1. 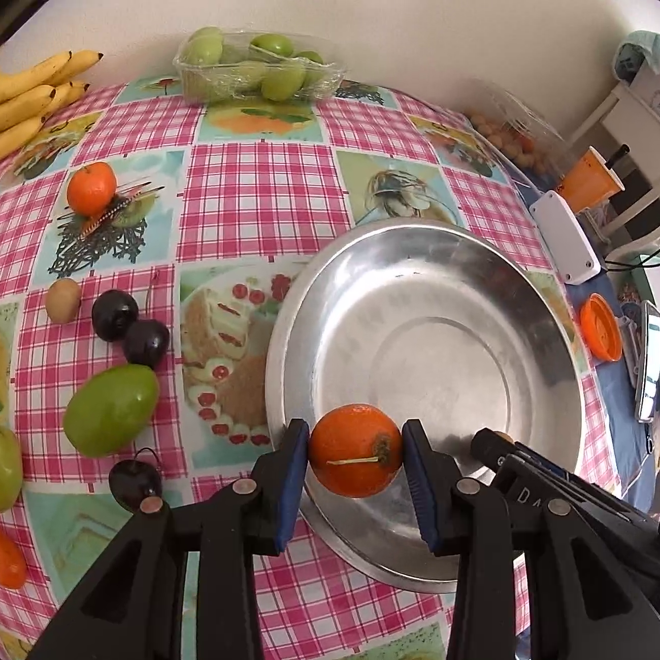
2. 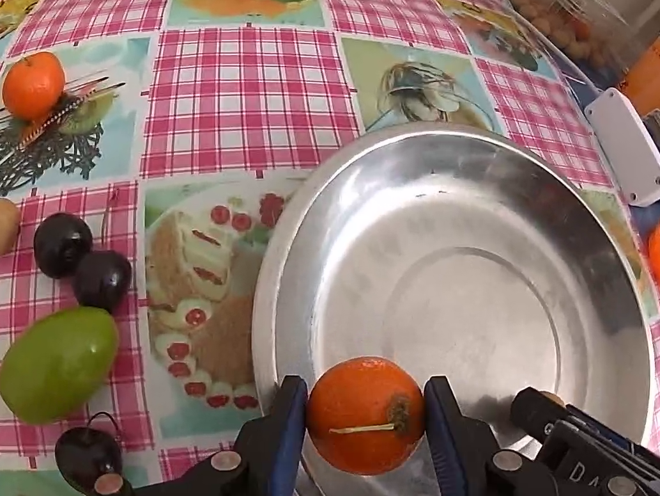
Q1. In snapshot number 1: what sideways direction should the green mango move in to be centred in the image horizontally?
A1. right

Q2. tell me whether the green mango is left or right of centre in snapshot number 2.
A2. left

